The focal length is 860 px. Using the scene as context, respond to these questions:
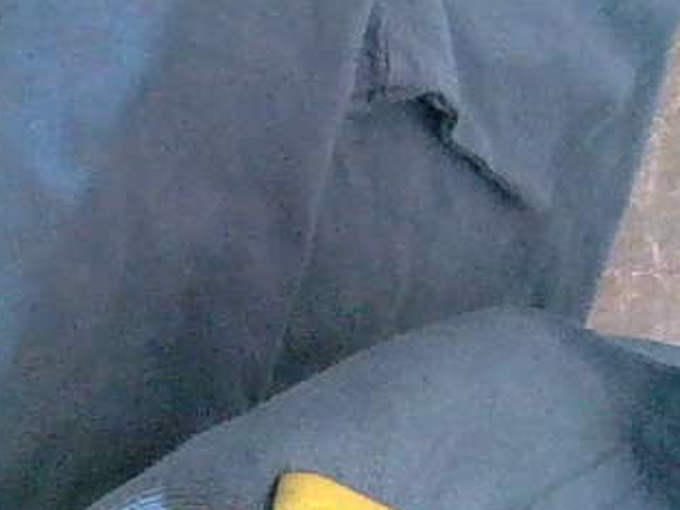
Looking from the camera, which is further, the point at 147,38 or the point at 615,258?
the point at 615,258

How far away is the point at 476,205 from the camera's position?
0.257 m

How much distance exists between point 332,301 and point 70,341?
74 millimetres

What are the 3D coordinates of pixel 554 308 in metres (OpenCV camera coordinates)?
(0.069, 0.017, 0.287)

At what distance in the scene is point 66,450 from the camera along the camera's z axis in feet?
0.637

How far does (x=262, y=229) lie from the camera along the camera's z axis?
21.0cm

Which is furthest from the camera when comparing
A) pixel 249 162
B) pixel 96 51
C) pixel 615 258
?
pixel 615 258

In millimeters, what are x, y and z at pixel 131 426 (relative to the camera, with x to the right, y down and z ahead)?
(-50, 41, 203)

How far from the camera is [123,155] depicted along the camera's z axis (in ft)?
0.606

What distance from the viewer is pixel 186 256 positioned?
20.0 centimetres

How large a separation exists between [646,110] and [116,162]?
18.4cm

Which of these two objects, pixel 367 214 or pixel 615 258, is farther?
pixel 615 258

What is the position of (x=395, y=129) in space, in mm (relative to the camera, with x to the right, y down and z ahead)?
(14, -34, 230)

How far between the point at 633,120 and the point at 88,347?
190mm

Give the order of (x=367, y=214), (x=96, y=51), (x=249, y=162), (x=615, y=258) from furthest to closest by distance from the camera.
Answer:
1. (x=615, y=258)
2. (x=367, y=214)
3. (x=249, y=162)
4. (x=96, y=51)

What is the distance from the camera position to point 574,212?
0.927 ft

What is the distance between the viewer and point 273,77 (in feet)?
0.662

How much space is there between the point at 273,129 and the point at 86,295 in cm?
5.9

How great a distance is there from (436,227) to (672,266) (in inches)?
4.80

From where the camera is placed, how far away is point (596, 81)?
0.889ft

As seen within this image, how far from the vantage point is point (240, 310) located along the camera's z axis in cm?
21.2

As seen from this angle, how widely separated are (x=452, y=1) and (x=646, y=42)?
85mm

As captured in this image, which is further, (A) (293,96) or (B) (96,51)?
(A) (293,96)
